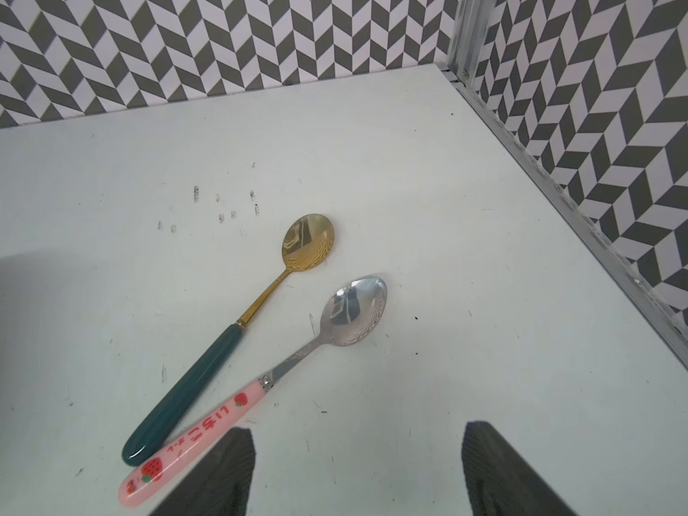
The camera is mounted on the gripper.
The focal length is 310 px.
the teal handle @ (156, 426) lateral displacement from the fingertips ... Left: 108 mm
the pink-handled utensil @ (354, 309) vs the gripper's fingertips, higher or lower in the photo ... Higher
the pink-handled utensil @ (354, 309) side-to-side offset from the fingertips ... Right: 10 mm
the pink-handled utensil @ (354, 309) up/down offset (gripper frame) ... Down: 38 mm
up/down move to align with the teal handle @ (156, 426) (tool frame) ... Down: 75 mm
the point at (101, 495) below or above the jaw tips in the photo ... Below
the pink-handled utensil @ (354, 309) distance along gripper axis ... 114 mm
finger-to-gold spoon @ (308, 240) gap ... 166 mm
